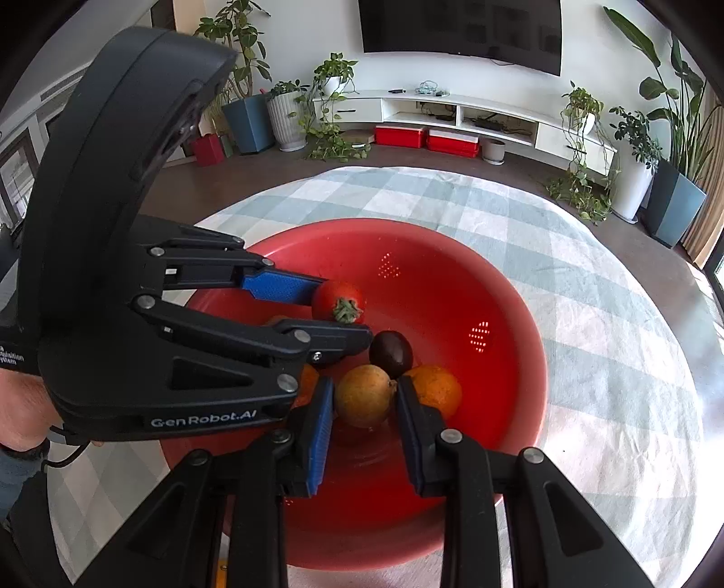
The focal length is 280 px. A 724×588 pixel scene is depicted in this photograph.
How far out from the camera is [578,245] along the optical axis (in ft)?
0.79

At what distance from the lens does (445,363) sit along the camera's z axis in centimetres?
16.4

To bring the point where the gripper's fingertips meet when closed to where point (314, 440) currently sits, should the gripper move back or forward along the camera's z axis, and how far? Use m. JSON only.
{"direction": "back", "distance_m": 0.053}

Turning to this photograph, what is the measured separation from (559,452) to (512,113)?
70.12 inches

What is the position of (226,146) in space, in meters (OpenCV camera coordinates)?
(-1.303, -1.592, 2.043)

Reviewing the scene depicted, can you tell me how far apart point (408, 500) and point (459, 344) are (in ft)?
0.32

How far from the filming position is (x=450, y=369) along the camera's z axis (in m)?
0.16

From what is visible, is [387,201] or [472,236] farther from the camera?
[387,201]

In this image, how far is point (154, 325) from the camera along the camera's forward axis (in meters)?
0.07

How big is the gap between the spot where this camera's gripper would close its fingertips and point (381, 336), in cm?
3.8

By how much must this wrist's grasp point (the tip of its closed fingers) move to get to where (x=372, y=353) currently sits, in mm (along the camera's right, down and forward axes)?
(4, -14, 28)

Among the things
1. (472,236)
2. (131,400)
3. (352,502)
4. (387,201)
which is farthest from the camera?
(387,201)

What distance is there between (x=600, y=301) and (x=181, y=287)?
32.3 cm

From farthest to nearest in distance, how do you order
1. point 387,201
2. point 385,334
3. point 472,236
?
point 387,201
point 472,236
point 385,334

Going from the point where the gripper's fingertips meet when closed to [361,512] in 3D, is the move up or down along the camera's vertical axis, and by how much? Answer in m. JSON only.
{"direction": "down", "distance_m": 0.049}

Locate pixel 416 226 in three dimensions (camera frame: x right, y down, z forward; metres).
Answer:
(0.035, -0.058, 0.176)

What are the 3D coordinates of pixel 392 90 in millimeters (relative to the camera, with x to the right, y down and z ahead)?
(207, -1556, 1461)

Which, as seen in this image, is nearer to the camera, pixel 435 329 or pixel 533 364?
pixel 533 364

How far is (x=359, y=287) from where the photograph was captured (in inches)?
7.89

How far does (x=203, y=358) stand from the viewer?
72 millimetres

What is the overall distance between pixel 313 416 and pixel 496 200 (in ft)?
1.10

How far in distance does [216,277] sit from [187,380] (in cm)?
7.6

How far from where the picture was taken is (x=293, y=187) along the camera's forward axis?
1.142ft

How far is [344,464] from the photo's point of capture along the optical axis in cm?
13.4

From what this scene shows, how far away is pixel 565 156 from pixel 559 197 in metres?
0.28

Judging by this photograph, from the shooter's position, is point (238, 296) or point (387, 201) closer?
point (238, 296)

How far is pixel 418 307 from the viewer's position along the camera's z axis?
0.18 meters
